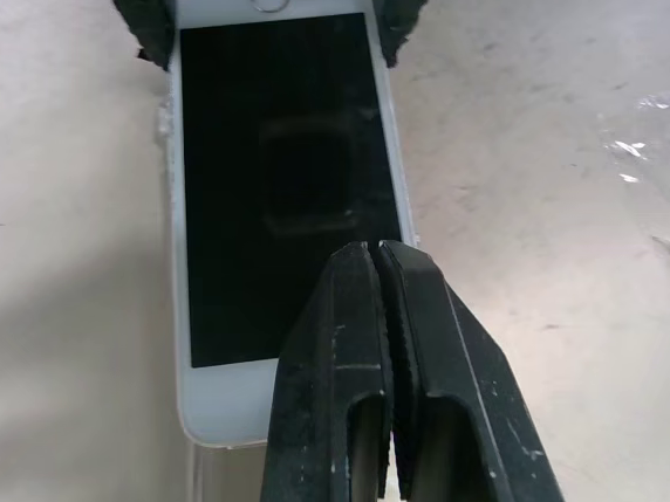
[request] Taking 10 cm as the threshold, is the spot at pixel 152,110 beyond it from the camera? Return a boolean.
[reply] True
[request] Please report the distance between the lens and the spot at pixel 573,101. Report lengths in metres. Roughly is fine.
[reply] Its depth is about 0.13 m.
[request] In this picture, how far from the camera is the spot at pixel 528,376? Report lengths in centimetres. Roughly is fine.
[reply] The camera is 11 cm from the spot at pixel 528,376.
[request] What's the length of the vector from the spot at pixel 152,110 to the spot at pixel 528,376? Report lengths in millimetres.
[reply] The distance is about 118 mm.
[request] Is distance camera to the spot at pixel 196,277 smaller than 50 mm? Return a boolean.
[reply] False
